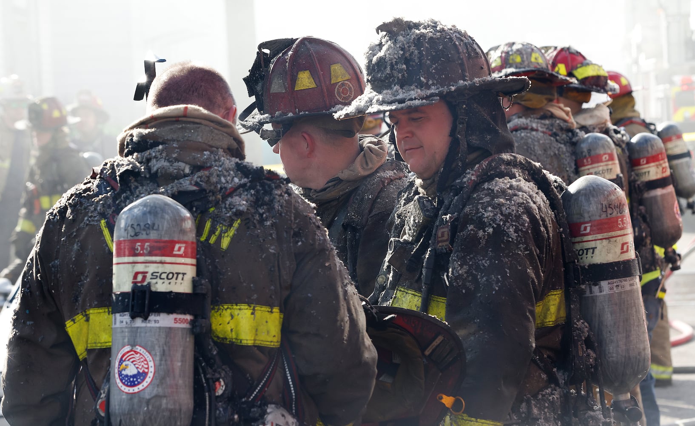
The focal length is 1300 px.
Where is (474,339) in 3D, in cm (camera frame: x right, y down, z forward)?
(47, 46, 477)

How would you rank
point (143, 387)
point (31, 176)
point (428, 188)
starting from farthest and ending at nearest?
point (31, 176) > point (428, 188) > point (143, 387)

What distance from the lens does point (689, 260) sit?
2784 cm

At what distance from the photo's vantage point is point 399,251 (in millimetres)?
5812

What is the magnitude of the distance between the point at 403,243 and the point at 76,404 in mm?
2071

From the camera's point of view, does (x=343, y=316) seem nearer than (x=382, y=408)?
Yes

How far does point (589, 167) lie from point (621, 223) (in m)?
4.17

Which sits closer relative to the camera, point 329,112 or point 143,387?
point 143,387

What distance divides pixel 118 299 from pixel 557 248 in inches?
86.1

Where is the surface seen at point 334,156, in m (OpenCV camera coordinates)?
(-0.07, -0.31, 7.12)

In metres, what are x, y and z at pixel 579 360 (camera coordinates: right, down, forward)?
(0.92, 0.58, 5.13)

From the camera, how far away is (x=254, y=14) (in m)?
30.2

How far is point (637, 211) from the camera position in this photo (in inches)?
408

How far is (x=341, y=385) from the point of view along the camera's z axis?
4371mm

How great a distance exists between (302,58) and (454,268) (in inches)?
82.1

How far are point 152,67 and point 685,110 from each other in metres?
38.9

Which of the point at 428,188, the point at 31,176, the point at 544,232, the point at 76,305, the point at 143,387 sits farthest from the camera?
the point at 31,176

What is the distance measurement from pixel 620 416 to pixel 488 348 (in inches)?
38.6

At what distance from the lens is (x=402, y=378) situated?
197 inches

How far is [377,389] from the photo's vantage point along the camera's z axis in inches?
200

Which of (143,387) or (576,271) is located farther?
(576,271)

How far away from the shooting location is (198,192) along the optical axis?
4.09m

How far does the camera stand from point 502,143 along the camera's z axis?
5676 mm
